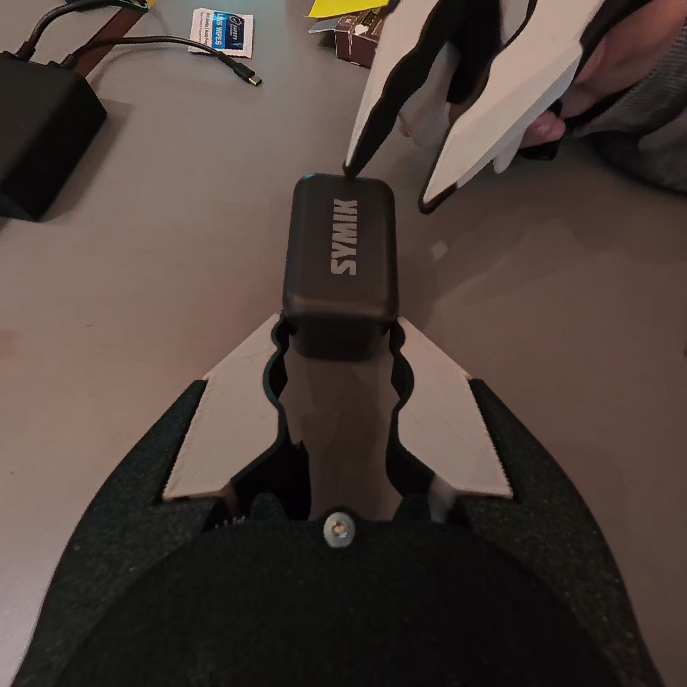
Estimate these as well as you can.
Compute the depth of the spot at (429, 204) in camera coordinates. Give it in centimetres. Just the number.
11.5
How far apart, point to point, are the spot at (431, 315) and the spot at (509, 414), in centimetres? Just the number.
10.8
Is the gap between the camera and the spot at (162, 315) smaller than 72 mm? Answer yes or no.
No
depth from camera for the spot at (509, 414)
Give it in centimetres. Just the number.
8.0
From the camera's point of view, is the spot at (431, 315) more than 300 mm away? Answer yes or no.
No
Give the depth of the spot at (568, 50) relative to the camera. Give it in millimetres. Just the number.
93
